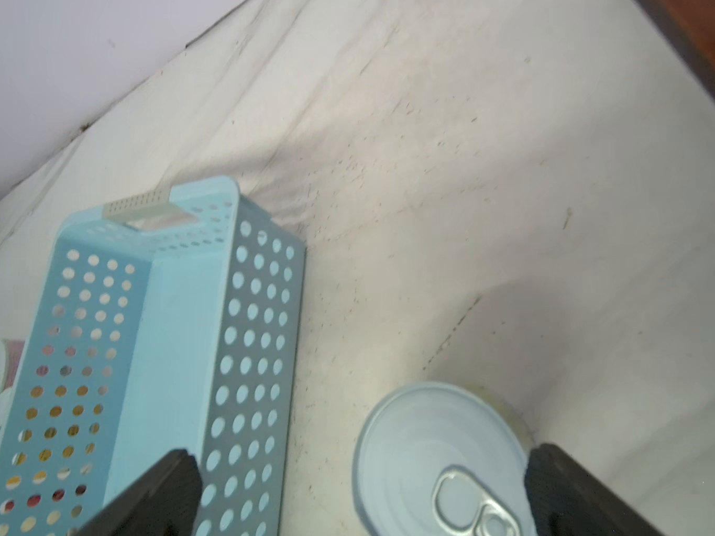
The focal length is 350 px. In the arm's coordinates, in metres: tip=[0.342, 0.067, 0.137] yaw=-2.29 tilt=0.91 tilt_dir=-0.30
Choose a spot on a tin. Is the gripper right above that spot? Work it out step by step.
Tin: pixel (432, 436)
Spot straight below the gripper: (430, 443)
Gap right in the picture ≈ 0.001 m
Gap up in the picture ≈ 0.002 m
Picture right, in the arm's axes = (cos(yaw), sin(yaw)) = (cos(-2.29), sin(-2.29)) = (-0.659, -0.752)
Picture up, in the arm's axes = (-sin(yaw), cos(yaw)) = (0.752, -0.659)
Move = gap right × picture right + gap up × picture up = 0.001 × (-0.659, -0.752) + 0.002 × (0.752, -0.659) = (0.001, -0.002) m
Target = tip + move = (0.342, 0.067) + (0.001, -0.002) = (0.343, 0.065) m
Distance to move = √(0.001² + (-0.002)²) = 0.002 m
Lined up (within 0.02 m)? 0.002 < 0.02, so yes
